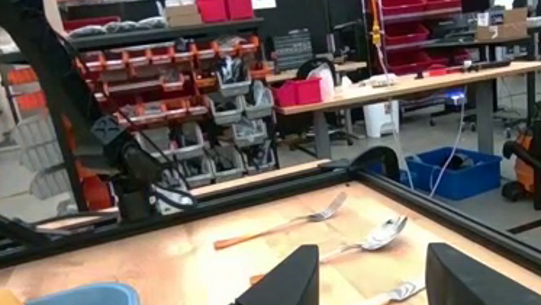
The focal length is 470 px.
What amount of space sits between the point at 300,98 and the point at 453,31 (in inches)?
77.05

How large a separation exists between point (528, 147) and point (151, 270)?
2.414 m

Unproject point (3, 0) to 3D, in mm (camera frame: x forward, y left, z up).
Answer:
(591, 306, 174)

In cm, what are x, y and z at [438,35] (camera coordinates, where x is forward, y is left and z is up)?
(367.9, -135.0, 93.3)

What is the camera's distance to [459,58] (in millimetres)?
3537

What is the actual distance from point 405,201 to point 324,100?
5.875 ft

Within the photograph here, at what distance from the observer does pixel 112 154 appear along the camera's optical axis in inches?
27.56

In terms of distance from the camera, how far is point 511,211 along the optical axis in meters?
2.412

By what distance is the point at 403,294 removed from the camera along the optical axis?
0.441 m

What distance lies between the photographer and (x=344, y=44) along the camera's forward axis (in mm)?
4241

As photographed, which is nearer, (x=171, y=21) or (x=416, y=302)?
(x=416, y=302)

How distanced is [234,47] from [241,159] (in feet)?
1.789

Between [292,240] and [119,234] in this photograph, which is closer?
[292,240]

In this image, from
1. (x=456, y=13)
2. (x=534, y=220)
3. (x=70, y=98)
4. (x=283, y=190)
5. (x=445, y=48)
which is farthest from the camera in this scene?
(x=456, y=13)

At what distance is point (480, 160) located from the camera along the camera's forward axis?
2.833 meters

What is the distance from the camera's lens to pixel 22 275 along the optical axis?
0.658 meters

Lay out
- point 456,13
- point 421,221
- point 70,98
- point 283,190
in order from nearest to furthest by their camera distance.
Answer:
point 421,221
point 70,98
point 283,190
point 456,13

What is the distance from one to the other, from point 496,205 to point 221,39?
174.4 cm

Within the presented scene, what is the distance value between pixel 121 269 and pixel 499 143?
326.4cm

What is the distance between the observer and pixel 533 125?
7.844ft

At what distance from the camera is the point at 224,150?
2416 millimetres

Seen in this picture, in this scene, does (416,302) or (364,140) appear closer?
(416,302)

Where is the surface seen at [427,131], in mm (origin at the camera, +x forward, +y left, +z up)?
(3933, -1351, 181)
